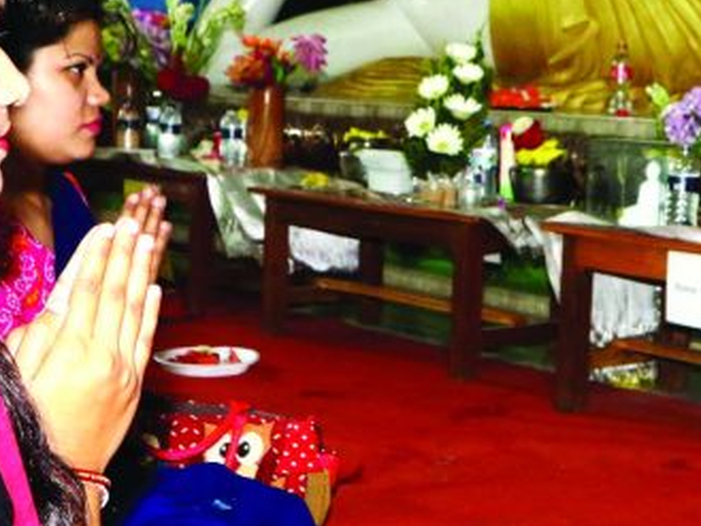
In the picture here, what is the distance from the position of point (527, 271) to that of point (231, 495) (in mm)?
3329

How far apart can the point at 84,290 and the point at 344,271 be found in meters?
4.57

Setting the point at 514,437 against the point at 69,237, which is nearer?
the point at 69,237

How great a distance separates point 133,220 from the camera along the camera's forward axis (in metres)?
0.96

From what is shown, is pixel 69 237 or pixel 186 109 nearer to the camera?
pixel 69 237

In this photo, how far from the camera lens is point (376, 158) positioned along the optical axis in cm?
488

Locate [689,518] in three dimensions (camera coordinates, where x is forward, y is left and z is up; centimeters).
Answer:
(286, -67, -51)

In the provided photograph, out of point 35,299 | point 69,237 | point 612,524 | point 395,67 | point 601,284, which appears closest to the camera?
point 35,299

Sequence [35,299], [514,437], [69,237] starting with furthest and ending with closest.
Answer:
[514,437]
[69,237]
[35,299]

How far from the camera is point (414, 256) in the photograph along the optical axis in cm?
566

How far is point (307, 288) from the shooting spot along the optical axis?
16.5 feet

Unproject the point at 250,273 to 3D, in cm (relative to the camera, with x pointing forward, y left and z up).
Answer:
(578, 38, -4)

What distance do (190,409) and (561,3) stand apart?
3806 mm

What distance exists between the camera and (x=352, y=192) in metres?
4.75

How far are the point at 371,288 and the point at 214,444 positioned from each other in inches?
96.4

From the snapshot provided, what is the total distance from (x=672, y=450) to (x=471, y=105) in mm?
1567

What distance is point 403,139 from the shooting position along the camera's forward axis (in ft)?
16.1

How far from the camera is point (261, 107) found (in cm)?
563

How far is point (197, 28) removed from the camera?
7.18 m

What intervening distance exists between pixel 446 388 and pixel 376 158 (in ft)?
3.42

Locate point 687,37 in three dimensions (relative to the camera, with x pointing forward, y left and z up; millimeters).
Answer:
(5339, -1243, 837)

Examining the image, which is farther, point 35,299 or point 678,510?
point 678,510

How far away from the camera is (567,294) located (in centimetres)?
378
